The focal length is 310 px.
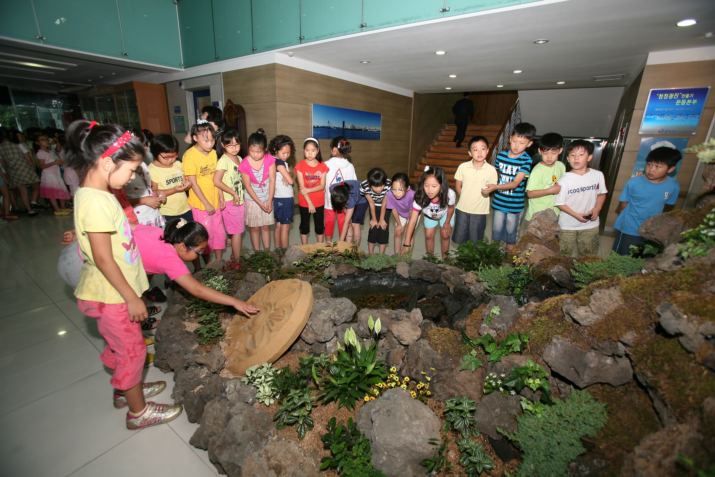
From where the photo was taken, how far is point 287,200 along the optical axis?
4.04 m

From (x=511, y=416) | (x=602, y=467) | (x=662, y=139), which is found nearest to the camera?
(x=602, y=467)

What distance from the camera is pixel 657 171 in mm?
2977

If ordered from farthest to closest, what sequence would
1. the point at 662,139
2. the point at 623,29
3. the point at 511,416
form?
the point at 662,139 > the point at 623,29 > the point at 511,416

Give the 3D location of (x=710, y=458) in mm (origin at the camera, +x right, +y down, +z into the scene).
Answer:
(1068, 664, 934)

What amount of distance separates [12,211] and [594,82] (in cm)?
1345

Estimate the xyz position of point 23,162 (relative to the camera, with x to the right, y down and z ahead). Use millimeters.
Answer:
(-6828, -1553, 6320)

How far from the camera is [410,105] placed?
9758 mm

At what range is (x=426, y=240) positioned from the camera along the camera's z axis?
3803 millimetres

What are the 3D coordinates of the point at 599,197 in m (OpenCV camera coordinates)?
(2.51, -0.43, 3.20)

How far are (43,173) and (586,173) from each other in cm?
956

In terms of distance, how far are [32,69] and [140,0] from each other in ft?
12.9

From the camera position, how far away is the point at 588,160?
10.5 feet

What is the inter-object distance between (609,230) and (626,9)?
3.76 m

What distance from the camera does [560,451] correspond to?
144cm

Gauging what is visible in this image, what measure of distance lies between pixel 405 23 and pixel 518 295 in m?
3.95

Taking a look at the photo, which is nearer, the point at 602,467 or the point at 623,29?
the point at 602,467

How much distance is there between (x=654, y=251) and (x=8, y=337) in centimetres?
520

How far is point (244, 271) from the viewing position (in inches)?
127

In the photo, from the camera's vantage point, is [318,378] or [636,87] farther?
[636,87]

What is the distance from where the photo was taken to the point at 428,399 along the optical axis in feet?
6.35

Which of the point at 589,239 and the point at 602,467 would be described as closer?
the point at 602,467

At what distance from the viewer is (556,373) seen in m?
1.76
